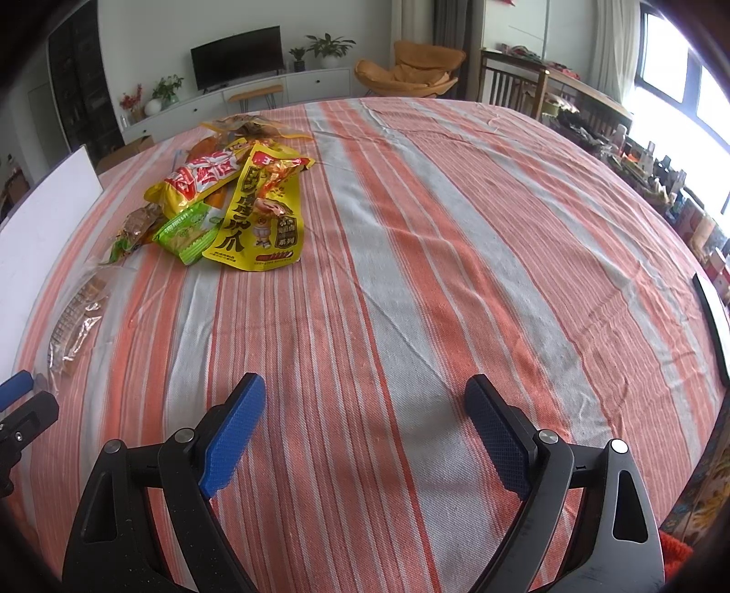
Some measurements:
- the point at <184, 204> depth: 19.5 cm
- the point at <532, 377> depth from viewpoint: 11.8 cm
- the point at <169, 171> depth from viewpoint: 28.7 cm
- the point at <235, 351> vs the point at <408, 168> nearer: the point at <235, 351>
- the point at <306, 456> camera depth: 10.0 cm
